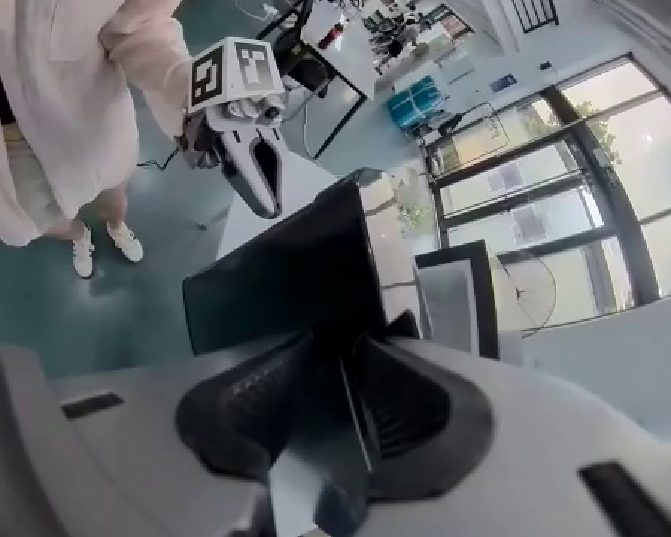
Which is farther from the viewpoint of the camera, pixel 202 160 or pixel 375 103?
pixel 375 103

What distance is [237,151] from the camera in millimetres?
201

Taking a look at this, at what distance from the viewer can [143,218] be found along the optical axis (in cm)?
91.3

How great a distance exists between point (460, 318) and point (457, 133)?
174.28 inches

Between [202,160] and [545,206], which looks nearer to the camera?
[202,160]

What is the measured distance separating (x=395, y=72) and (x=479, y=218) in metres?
3.753

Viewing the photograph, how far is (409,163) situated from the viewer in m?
3.149

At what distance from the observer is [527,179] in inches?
96.46

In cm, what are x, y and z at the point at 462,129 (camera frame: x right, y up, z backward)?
(233.1, 243.6, -319.8)

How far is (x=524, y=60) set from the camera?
6.914 ft

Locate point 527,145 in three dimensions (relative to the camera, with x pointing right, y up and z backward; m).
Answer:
(2.926, 1.725, -2.411)

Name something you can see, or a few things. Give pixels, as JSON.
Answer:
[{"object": "dark panel", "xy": [282, 270]}]

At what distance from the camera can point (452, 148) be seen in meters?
3.351

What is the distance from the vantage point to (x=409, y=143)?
3349 millimetres

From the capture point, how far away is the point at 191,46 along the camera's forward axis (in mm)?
1080

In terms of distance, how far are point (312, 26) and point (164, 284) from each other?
1747mm

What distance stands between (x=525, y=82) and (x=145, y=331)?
532.7cm

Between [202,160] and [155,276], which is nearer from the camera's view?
[202,160]
